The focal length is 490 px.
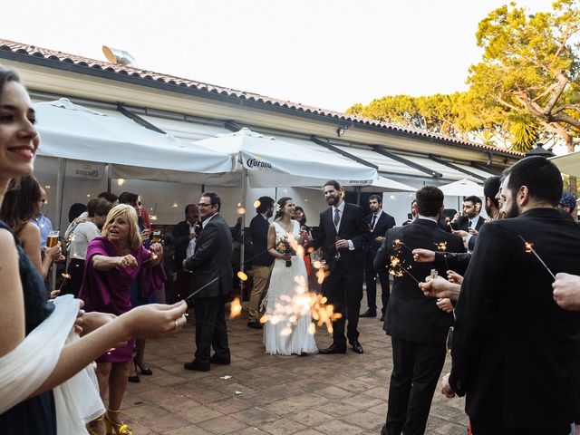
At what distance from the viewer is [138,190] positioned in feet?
30.9

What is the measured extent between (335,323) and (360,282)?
678 mm

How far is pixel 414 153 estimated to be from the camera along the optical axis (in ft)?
55.2

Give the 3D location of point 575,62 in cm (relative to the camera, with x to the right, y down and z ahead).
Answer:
(1146, -620, 1955)

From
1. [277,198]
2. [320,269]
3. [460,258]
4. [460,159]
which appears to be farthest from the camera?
[460,159]

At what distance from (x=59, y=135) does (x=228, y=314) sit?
16.0 ft

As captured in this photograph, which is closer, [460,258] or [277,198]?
[460,258]

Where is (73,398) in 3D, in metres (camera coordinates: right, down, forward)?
(-0.71, 0.59, 1.60)

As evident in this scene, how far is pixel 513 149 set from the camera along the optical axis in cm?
2331

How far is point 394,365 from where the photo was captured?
13.7ft

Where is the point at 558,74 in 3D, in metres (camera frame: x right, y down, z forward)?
(9.84, -5.23, 17.86)

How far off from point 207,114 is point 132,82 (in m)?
1.88

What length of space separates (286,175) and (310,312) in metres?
3.08

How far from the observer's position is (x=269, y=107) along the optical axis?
12211 millimetres

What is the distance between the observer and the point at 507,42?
769 inches

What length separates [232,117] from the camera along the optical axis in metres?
11.7

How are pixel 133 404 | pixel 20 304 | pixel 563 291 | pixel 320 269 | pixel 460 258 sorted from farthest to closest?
pixel 320 269 → pixel 133 404 → pixel 460 258 → pixel 563 291 → pixel 20 304

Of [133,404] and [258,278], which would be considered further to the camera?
[258,278]

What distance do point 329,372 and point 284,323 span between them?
106 centimetres

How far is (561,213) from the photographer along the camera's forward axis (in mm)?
2453

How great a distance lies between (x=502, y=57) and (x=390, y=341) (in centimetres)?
1643

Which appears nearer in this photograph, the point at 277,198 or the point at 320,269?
the point at 320,269

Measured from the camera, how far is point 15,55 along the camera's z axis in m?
8.40
